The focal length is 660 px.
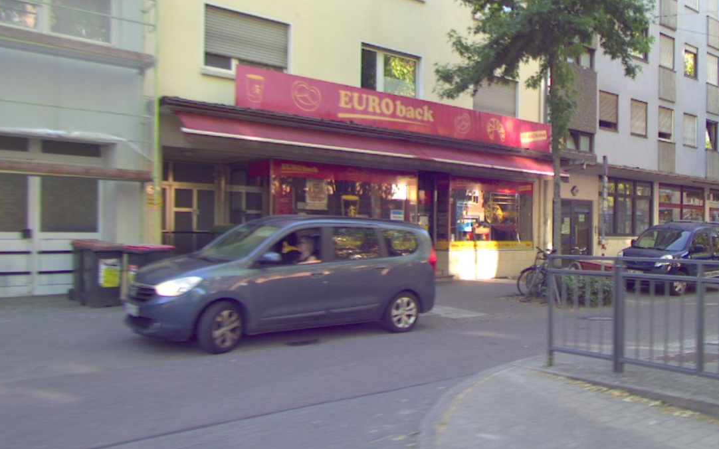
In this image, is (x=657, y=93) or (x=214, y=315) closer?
(x=214, y=315)

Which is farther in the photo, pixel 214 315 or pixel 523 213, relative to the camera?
pixel 523 213

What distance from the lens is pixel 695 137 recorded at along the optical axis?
26004 millimetres

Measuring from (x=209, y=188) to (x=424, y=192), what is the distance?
222 inches

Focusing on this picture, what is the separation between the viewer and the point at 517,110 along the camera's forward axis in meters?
19.5

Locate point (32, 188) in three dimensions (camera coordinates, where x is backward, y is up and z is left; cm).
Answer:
(-1270, 62, 586)

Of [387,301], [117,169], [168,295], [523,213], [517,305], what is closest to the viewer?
[168,295]

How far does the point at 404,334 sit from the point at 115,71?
736 centimetres

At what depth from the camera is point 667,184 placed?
26971 mm

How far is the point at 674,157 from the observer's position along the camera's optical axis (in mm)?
24736

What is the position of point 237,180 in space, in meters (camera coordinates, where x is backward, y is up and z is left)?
(-16.05, 1.00, 2.84)

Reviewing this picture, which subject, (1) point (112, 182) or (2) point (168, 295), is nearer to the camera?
(2) point (168, 295)

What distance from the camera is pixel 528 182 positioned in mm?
19686

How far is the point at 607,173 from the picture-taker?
22279mm

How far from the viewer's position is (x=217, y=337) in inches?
320

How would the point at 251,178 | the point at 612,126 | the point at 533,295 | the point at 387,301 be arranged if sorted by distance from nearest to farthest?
the point at 387,301, the point at 533,295, the point at 251,178, the point at 612,126

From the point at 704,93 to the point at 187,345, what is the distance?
2536 centimetres

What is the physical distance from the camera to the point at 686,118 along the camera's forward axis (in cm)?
2553

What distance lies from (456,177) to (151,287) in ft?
36.5

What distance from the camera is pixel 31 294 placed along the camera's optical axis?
12.6 metres

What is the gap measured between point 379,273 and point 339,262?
0.68 m

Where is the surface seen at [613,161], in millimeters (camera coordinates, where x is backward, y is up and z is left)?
(-19666, 1875, -7860)

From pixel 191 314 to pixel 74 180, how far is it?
634 cm
